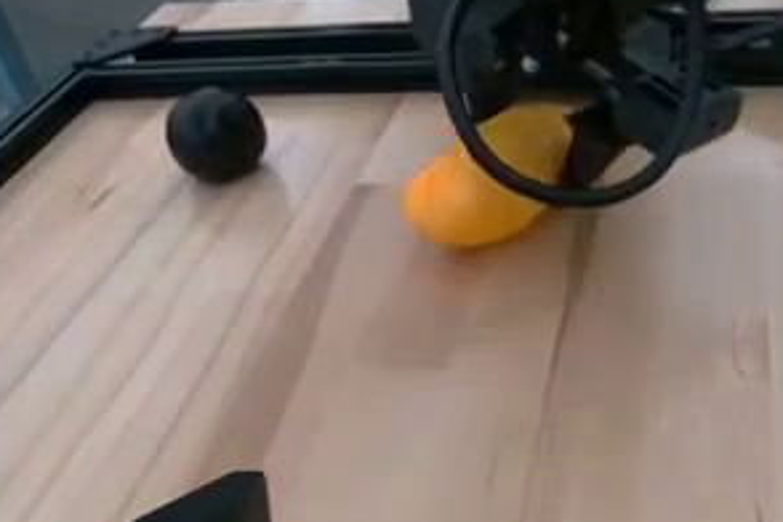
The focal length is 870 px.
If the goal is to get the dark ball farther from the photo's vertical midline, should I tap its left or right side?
right
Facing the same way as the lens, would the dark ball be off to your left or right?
left
